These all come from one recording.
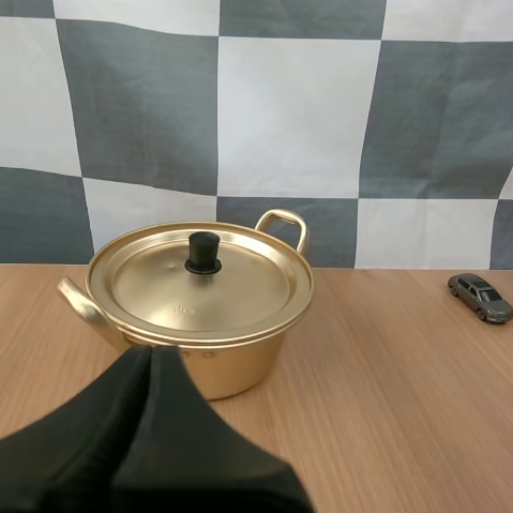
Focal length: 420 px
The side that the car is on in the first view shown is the right.
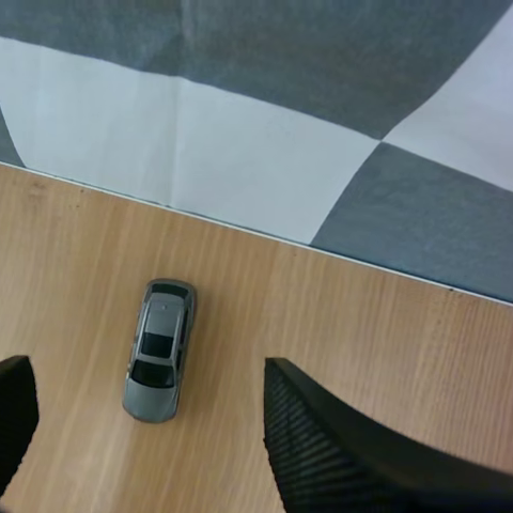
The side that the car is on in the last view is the left.
